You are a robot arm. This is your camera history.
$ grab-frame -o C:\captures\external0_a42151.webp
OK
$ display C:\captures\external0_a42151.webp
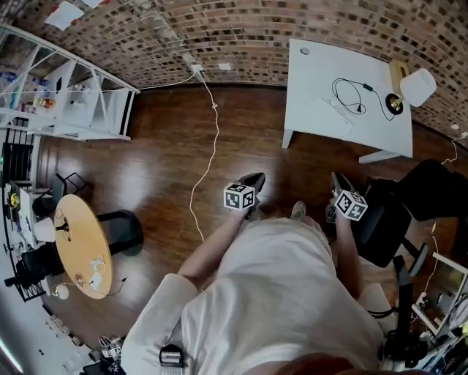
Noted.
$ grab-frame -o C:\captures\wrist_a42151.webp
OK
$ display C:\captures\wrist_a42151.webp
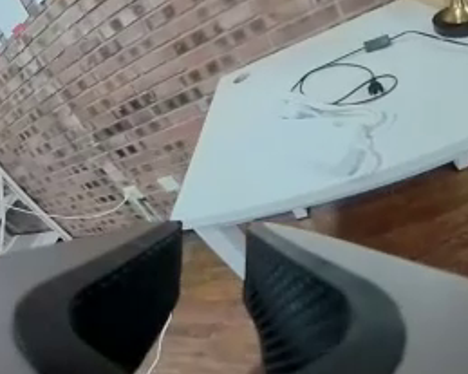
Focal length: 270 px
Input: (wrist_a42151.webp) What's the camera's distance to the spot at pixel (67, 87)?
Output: 39.2 inches
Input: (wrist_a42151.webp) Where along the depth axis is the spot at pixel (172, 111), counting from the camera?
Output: 39.9 inches
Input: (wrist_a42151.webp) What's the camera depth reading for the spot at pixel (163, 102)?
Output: 38.9 inches
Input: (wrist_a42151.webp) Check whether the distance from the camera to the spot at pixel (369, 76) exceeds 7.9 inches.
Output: yes
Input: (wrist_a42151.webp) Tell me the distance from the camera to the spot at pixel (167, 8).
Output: 28.3 inches
